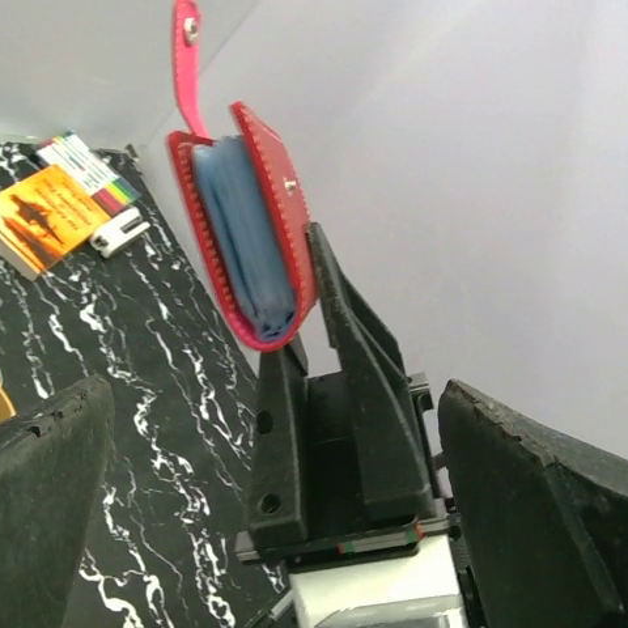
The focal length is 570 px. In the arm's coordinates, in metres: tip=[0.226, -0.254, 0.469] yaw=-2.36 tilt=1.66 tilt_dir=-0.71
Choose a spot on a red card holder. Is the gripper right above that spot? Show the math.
Red card holder: at (279, 183)
Going straight down, the gripper lands: left of the image
Offset right in the image: about -0.013 m (as if seen from straight overhead; perspective puts the point's pixel right of the landing spot)
Offset up in the image: about 0.069 m
Image right, in the arm's axes = (cos(yaw), sin(yaw)) = (cos(-2.36), sin(-2.36)) = (-0.710, -0.704)
Image up, in the arm's axes = (-sin(yaw), cos(yaw)) = (0.704, -0.710)
Move = offset right * image right + offset up * image up = -0.013 * (-0.710, -0.704) + 0.069 * (0.704, -0.710) = (0.058, -0.040) m
New position = tip + move = (0.226, -0.254) + (0.058, -0.040) = (0.284, -0.294) m
Length of the move = sqrt(0.058^2 + (-0.040)^2) = 0.070 m
Lined up (within 0.02 m)? 0.070 >= 0.02, so no
